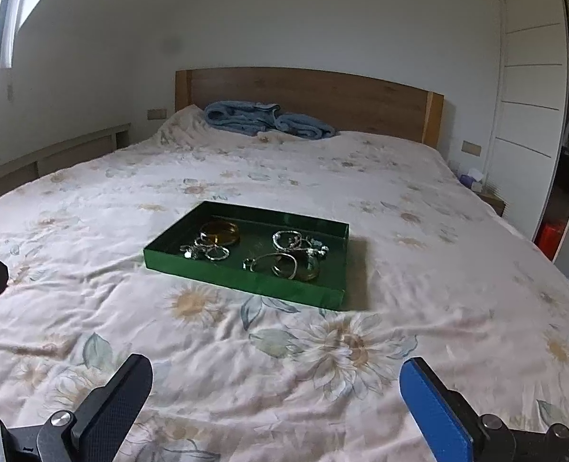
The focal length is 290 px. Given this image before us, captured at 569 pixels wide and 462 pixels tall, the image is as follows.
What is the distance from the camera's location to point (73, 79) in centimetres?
130.8

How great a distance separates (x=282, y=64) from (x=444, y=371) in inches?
79.17

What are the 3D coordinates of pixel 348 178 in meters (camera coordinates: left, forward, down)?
(-0.223, 0.998, -0.185)

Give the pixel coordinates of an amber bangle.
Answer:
(221, 234)

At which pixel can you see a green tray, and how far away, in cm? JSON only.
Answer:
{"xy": [241, 276], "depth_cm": 38.5}

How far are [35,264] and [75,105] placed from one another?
1.59m

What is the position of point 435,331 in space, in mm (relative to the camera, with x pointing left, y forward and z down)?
(-202, 335, 126)

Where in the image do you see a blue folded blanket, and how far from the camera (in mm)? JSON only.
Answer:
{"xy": [265, 121], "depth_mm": 1597}

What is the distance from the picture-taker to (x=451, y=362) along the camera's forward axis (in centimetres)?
28.6

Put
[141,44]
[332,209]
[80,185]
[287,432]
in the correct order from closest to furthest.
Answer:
[287,432], [332,209], [80,185], [141,44]

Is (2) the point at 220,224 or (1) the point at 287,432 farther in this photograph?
(2) the point at 220,224

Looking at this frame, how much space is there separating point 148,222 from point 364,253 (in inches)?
16.93

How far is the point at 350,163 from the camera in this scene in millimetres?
1275

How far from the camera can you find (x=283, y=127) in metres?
1.59

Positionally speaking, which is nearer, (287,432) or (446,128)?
(287,432)

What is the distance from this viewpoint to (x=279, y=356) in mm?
290

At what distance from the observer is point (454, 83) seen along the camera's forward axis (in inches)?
65.16

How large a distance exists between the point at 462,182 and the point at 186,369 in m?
1.99

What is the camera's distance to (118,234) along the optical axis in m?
0.51

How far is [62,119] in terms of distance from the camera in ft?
4.36
